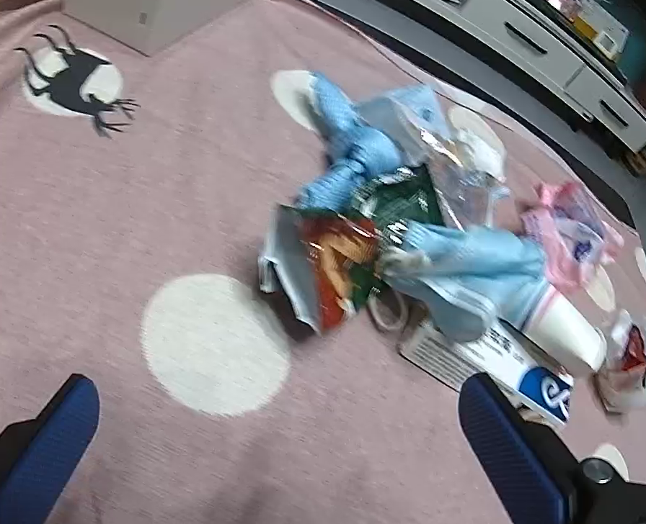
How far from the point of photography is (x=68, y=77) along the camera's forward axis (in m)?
0.238

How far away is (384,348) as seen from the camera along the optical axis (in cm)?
24.1

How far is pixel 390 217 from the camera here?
24.7cm

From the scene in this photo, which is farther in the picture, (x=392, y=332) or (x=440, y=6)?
(x=440, y=6)

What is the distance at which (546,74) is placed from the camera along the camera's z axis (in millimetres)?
1681

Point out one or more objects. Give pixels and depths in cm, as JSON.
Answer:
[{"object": "pink wrapper", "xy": [568, 231], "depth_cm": 27.5}, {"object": "pink cloth", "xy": [7, 237], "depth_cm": 17.6}, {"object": "paper cup", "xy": [568, 327], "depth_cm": 23.8}]

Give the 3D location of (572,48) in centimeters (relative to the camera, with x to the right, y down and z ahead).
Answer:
(111.9, -91.5, 155.2)

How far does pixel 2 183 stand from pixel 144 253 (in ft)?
0.297

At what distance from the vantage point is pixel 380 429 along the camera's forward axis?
215mm

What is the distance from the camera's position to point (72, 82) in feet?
0.783

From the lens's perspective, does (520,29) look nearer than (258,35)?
No

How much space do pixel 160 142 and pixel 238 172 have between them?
5.1 centimetres

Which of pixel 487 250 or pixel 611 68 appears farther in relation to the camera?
pixel 611 68

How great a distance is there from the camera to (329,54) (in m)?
0.373

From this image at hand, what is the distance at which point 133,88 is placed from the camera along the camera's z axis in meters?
0.257

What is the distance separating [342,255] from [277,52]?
0.217 metres

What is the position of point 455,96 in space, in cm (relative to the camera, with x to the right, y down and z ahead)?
(14.6, -17.7, 44.1)

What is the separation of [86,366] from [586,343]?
27.2 centimetres
